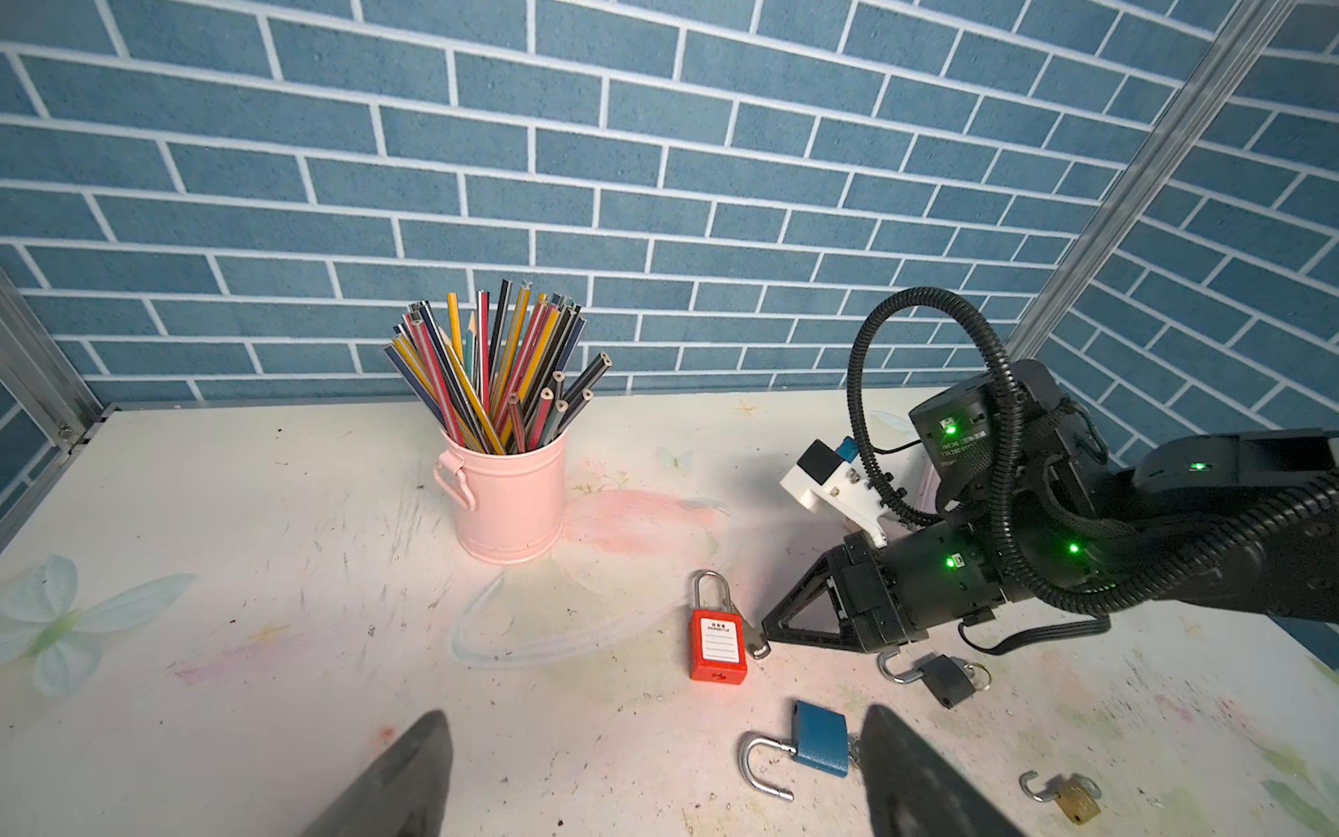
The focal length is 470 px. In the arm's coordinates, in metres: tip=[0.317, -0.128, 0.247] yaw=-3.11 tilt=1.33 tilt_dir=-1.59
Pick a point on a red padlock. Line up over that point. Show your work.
Red padlock: at (713, 626)
Going straight down, the gripper lands: below the picture
Gap right in the picture ≈ 0.092 m
Gap up in the picture ≈ 0.158 m
Picture right, in the arm's axes = (cos(yaw), sin(yaw)) = (cos(-3.11), sin(-3.11)) = (-1.000, -0.032)
Picture up, in the arm's axes = (-sin(yaw), cos(yaw)) = (0.032, -1.000)
Move = gap right × picture right + gap up × picture up = 0.092 × (-1.000, -0.032) + 0.158 × (0.032, -1.000) = (-0.087, -0.161) m
Goal = tip + move = (0.317, -0.128) + (-0.087, -0.161) = (0.230, -0.289) m
Length of the move = √((-0.087)² + (-0.161)²) = 0.183 m
Lined up already (within 0.02 m)? 0.183 ≥ 0.02, so no
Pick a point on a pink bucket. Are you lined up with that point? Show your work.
Pink bucket: at (509, 489)
Going straight down, the gripper lands: below the picture
Gap right in the picture ≈ -0.072 m
Gap up in the picture ≈ 0.208 m
Picture right, in the arm's axes = (cos(yaw), sin(yaw)) = (cos(-3.11), sin(-3.11)) = (-1.000, -0.032)
Picture up, in the arm's axes = (-sin(yaw), cos(yaw)) = (0.032, -1.000)
Move = gap right × picture right + gap up × picture up = -0.072 × (-1.000, -0.032) + 0.208 × (0.032, -1.000) = (0.079, -0.206) m
Goal = tip + move = (0.317, -0.128) + (0.079, -0.206) = (0.396, -0.334) m
Length of the move = √(0.079² + (-0.206)²) = 0.221 m
Lined up (within 0.02 m)? 0.221 ≥ 0.02, so no
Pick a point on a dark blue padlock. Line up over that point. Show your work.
Dark blue padlock: at (820, 748)
Going straight down, the gripper lands: below the picture
Gap right in the picture ≈ 0.160 m
Gap up in the picture ≈ 0.083 m
Picture right, in the arm's axes = (cos(yaw), sin(yaw)) = (cos(-3.11), sin(-3.11)) = (-1.000, -0.032)
Picture up, in the arm's axes = (-sin(yaw), cos(yaw)) = (0.032, -1.000)
Move = gap right × picture right + gap up × picture up = 0.160 × (-1.000, -0.032) + 0.083 × (0.032, -1.000) = (-0.157, -0.088) m
Goal = tip + move = (0.317, -0.128) + (-0.157, -0.088) = (0.160, -0.216) m
Length of the move = √((-0.157)² + (-0.088)²) = 0.180 m
Lined up already (within 0.02 m)? 0.180 ≥ 0.02, so no
